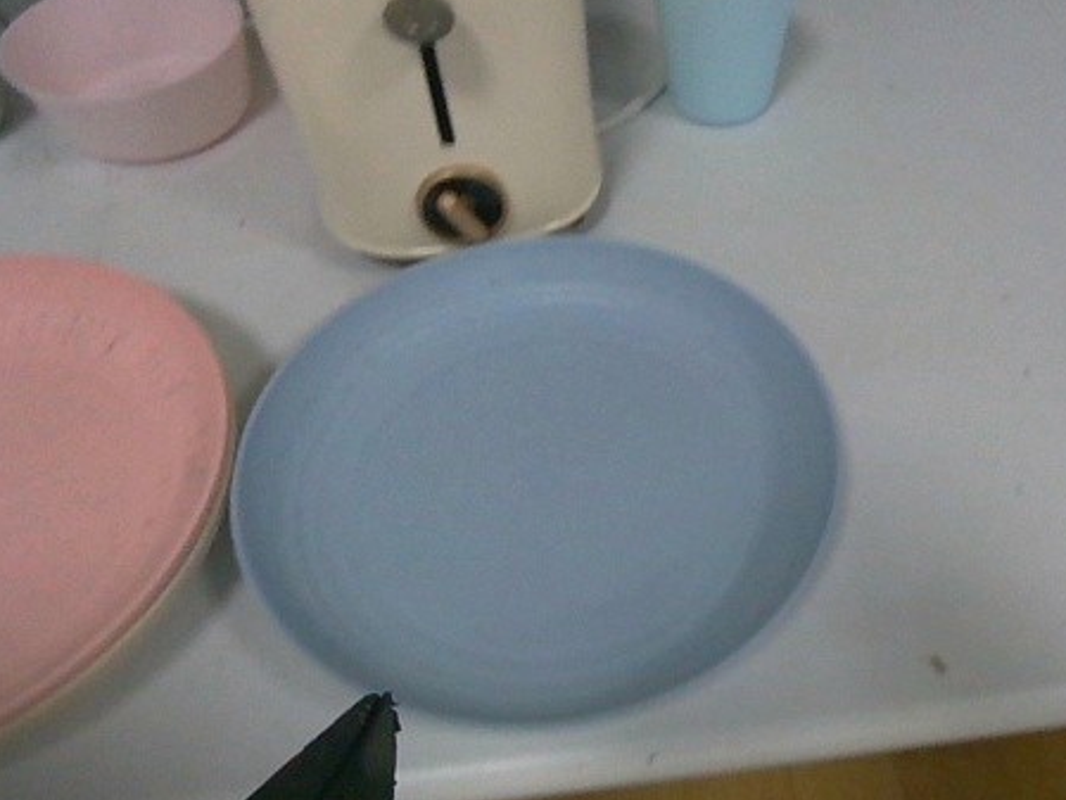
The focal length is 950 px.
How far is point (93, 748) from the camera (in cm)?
31.6
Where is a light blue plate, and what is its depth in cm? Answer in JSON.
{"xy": [535, 483], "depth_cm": 36.9}
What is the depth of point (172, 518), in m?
0.349
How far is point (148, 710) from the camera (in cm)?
32.5
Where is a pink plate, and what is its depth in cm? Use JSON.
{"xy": [65, 388], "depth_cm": 38.9}
